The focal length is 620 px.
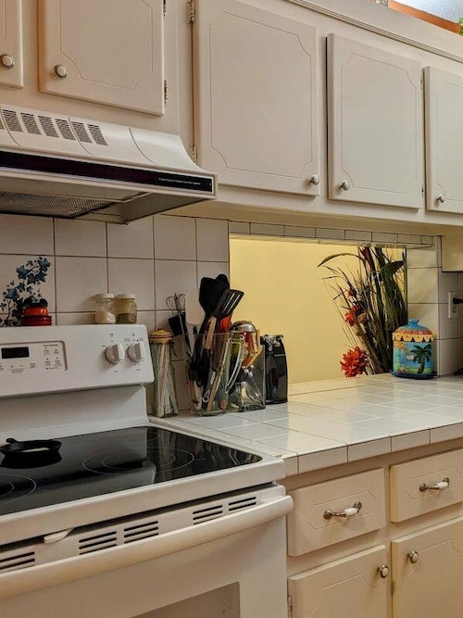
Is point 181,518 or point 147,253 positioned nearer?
point 181,518

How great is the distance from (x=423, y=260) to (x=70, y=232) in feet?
5.20

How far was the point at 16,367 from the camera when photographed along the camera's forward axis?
1.45 metres

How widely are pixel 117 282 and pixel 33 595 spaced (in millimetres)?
951

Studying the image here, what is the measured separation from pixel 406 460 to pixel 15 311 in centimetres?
105

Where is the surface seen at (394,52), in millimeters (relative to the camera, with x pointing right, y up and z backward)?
(536, 846, -2040)

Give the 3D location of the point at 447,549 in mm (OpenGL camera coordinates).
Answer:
(560, -623, -1651)

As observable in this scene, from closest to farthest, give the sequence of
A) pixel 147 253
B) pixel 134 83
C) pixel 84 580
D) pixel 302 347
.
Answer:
pixel 84 580
pixel 134 83
pixel 147 253
pixel 302 347

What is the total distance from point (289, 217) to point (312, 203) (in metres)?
0.19

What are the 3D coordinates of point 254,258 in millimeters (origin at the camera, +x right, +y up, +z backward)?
(115, 260, -3174)

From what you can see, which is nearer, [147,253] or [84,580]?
[84,580]

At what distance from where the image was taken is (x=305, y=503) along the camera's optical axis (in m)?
1.35

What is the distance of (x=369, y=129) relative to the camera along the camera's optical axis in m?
1.95

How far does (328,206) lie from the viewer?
1.86m

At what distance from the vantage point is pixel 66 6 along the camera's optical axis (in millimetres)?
1342

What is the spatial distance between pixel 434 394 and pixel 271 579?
1.12m

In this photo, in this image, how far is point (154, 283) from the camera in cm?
181

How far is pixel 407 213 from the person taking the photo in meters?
2.09

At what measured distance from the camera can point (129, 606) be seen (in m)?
1.03

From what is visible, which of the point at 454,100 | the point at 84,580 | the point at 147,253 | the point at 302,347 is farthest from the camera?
the point at 302,347

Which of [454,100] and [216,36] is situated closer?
[216,36]

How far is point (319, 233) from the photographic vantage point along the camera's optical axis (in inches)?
88.3

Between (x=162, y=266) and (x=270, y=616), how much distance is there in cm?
98
